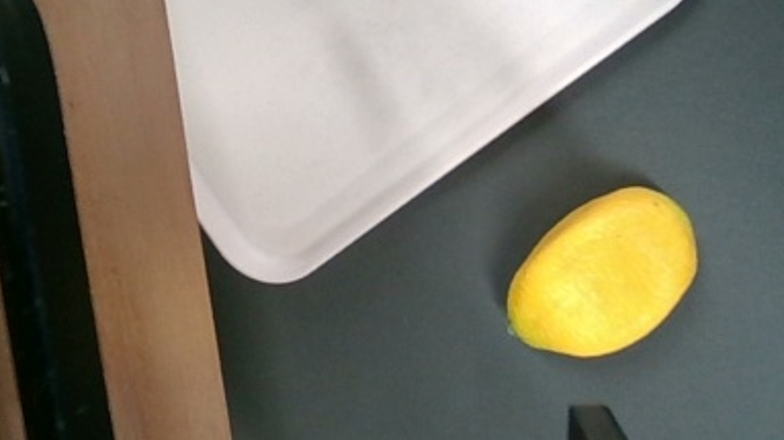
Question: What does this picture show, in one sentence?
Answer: It shows a lemon on a dark grey surface beside a white tray, with a wooden edge on the left.

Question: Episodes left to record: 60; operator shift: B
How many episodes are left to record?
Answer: 60 episodes

Question: Okay, and how long is the yellow lemon located at x=604, y=273? A rough figure will do. Tell me briefly.
Answer: Around 8 cm, longest side.

Question: Would you mind estimating how wide the yellow lemon located at x=604, y=273 is? A rough figure will do. Tell me briefly.
Answer: About 6 cm, judging by the image.

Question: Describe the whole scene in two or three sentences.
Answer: A yellow lemon rests on a dark grey surface, near a white tray-like object with a rounded corner. Along the left side runs a strip of brown wood with a black area beside it. A small dark tip, probably part of the gripper, pokes in at the bottom edge.

Question: Say the depth of the yellow lemon located at x=604, y=273. A rough figure will do. Tell me briefly.
Answer: About 31 cm from the camera.

